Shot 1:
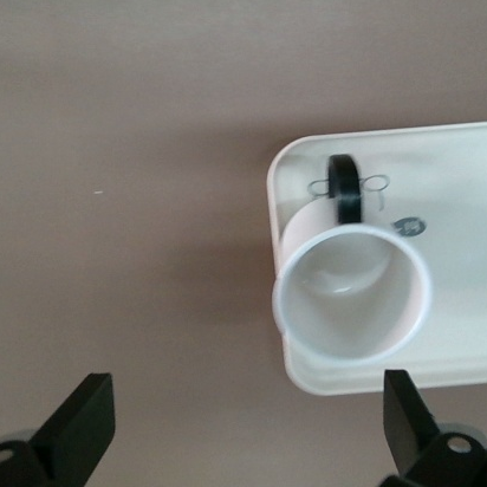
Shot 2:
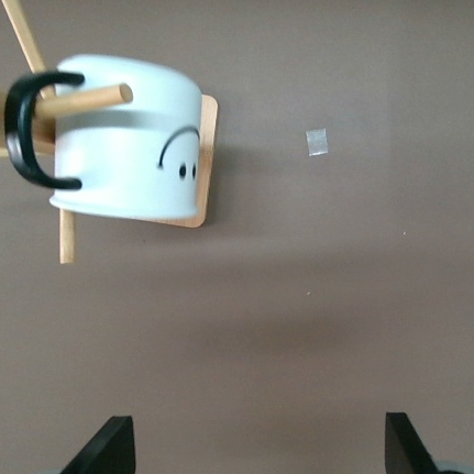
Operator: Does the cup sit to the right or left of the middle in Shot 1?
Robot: right
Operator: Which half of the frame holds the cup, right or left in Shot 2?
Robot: left
